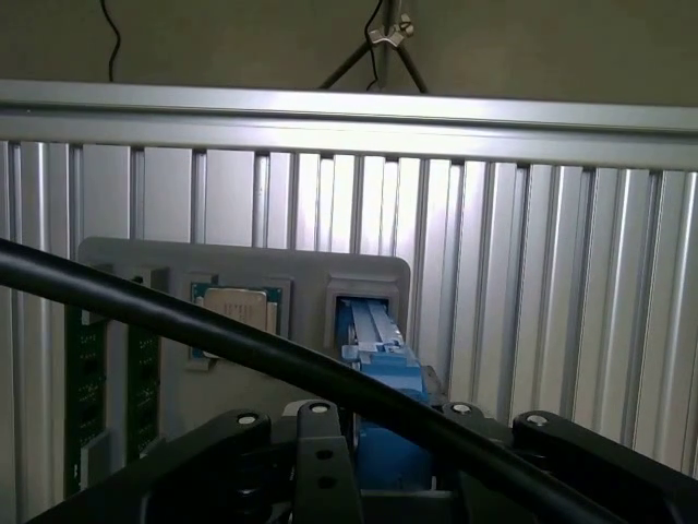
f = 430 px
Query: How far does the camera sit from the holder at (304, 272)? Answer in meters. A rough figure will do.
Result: 0.26 m
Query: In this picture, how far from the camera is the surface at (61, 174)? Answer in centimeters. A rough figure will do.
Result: 27 cm
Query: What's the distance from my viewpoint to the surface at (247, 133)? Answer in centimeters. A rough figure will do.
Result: 27 cm
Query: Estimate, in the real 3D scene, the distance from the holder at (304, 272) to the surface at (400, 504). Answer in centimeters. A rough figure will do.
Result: 19 cm
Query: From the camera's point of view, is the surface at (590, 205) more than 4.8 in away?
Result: yes
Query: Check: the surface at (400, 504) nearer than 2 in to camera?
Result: no
